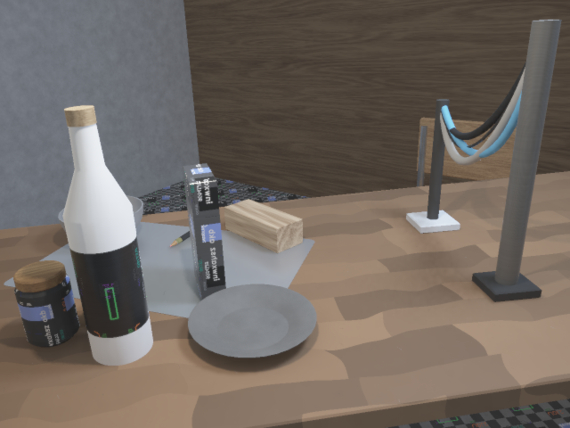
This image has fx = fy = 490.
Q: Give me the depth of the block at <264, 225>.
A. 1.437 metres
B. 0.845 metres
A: B.
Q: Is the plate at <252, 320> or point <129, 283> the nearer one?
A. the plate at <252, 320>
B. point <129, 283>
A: B.
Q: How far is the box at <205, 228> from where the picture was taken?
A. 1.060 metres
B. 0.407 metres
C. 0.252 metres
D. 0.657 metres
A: D.
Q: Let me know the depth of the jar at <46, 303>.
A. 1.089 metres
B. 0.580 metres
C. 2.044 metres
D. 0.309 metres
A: B.
